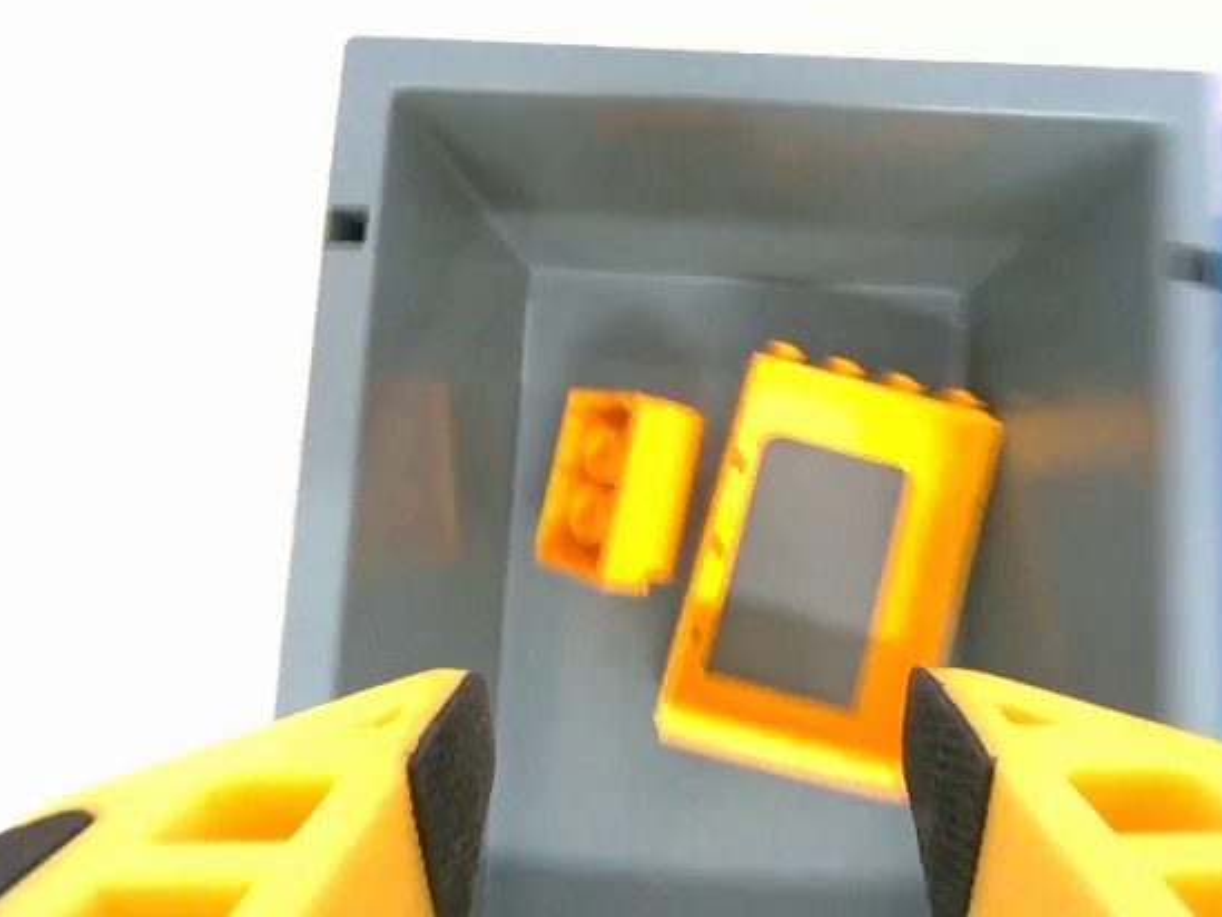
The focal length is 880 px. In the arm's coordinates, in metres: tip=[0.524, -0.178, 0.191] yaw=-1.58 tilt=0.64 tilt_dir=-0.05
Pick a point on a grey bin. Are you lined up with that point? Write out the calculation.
Grey bin: at (557, 221)
Where the gripper would land, going straight down: (682, 615)
Offset right in the image ~ -0.030 m
Offset up in the image ~ 0.097 m
Image right, in the arm's axes = (cos(yaw), sin(yaw)) = (cos(-1.58), sin(-1.58)) = (-0.009, -1.000)
Image up, in the arm's axes = (-sin(yaw), cos(yaw)) = (1.000, -0.009)
Move = offset right * image right + offset up * image up = -0.030 * (-0.009, -1.000) + 0.097 * (1.000, -0.009) = (0.097, 0.029) m
Target = tip + move = (0.524, -0.178) + (0.097, 0.029) = (0.621, -0.149) m
Length of the move = sqrt(0.097**2 + 0.029**2) = 0.101 m
Lined up (within 0.02 m)? 0.101 >= 0.02, so no
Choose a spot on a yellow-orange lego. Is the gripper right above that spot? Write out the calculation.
Yellow-orange lego: at (942, 439)
Where the gripper would land, going straight down: (682, 615)
Offset right in the image ~ 0.070 m
Offset up in the image ~ 0.045 m
Image right, in the arm's axes = (cos(yaw), sin(yaw)) = (cos(-1.58), sin(-1.58)) = (-0.009, -1.000)
Image up, in the arm's axes = (-sin(yaw), cos(yaw)) = (1.000, -0.009)
Move = offset right * image right + offset up * image up = 0.070 * (-0.009, -1.000) + 0.045 * (1.000, -0.009) = (0.044, -0.070) m
Target = tip + move = (0.524, -0.178) + (0.044, -0.070) = (0.568, -0.248) m
Length of the move = sqrt(0.044**2 + (-0.070)**2) = 0.083 m
Lined up (within 0.02 m)? 0.083 >= 0.02, so no
